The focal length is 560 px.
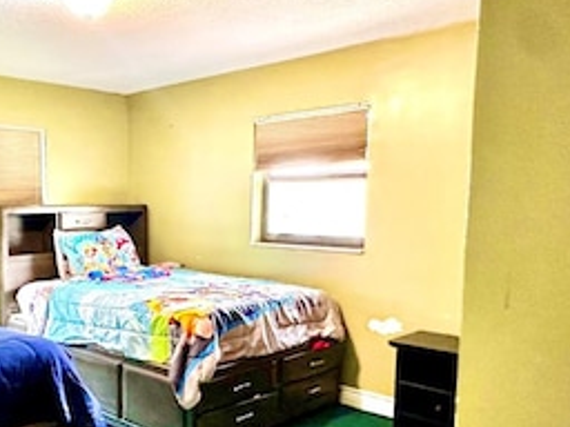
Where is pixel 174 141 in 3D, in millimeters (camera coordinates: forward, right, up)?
(4679, -947, 599)

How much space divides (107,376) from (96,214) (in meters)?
1.71

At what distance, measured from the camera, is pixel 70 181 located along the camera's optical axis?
4445mm

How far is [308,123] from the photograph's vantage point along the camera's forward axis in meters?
4.03

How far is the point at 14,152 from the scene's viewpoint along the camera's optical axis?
4.02m

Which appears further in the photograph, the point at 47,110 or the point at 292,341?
the point at 47,110

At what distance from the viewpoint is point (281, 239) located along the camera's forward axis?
425 cm

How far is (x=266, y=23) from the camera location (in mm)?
3220

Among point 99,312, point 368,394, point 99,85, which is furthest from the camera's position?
point 99,85

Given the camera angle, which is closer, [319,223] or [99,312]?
[99,312]

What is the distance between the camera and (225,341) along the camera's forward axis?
292cm

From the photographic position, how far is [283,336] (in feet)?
11.0

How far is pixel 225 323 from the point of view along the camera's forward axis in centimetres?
293

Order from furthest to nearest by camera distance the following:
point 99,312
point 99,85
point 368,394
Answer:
1. point 99,85
2. point 368,394
3. point 99,312

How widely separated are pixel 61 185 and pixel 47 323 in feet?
4.59

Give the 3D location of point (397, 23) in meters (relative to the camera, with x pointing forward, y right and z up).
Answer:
(3.42, 0.55, 1.02)

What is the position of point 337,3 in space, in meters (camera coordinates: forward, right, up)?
(2.99, 0.21, 1.01)

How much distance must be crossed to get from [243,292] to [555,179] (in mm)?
2867

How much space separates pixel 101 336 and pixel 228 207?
5.28ft

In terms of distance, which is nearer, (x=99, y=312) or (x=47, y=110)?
(x=99, y=312)

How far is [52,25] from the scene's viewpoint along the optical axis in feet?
9.54

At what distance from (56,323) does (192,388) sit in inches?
46.9

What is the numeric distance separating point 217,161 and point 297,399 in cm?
191
